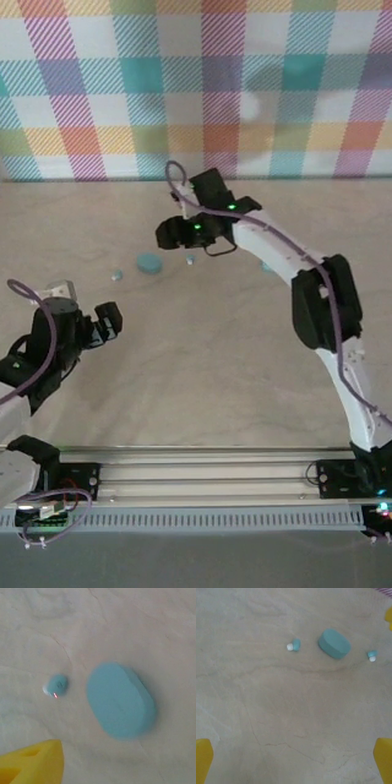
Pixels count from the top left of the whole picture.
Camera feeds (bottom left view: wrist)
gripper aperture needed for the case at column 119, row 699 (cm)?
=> I'd say 4.3 cm.
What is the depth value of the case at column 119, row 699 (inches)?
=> I'd estimate 6.9 in.
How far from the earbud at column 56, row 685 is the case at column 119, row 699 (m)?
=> They're about 0.078 m apart.
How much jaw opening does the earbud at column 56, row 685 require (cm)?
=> Maybe 2.3 cm.
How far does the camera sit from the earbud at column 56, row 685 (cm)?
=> The earbud at column 56, row 685 sits about 22.4 cm away.
